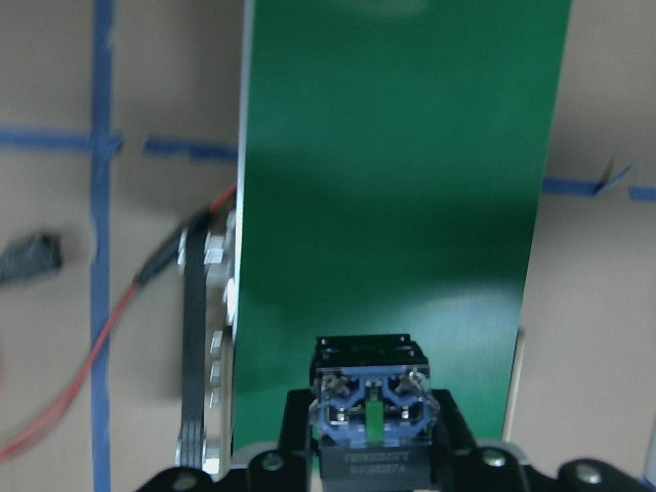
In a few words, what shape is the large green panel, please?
A long rectangle
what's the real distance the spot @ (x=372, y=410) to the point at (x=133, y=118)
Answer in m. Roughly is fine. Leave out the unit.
0.21
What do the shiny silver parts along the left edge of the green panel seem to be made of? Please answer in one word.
Metal
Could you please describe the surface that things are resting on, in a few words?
A beige surface with blue tape
